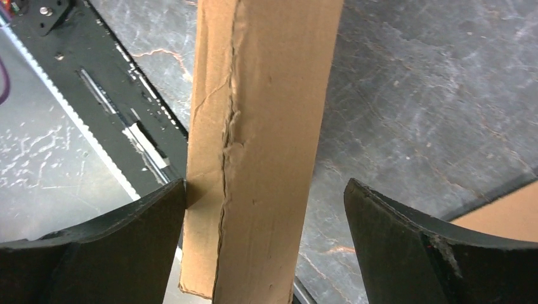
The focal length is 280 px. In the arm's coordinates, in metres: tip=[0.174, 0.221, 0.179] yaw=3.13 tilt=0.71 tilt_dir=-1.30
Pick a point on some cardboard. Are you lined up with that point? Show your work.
Cardboard: at (266, 39)
Where the gripper would land if it went straight down: (264, 183)
Gap right in the image: about 0.005 m
Gap up in the image: about 0.071 m
Image right, in the arm's axes = (cos(yaw), sin(yaw)) = (cos(3.13), sin(3.13)) = (-1.000, 0.012)
Image up, in the arm's axes = (-sin(yaw), cos(yaw)) = (-0.012, -1.000)
Move = gap right * image right + gap up * image up = 0.005 * (-1.000, 0.012) + 0.071 * (-0.012, -1.000) = (-0.006, -0.071) m
Goal = tip + move = (0.174, 0.221) + (-0.006, -0.071) = (0.168, 0.150) m
Length of the move = sqrt((-0.006)^2 + (-0.071)^2) = 0.071 m
Lined up (within 0.02 m)? 0.071 >= 0.02, so no
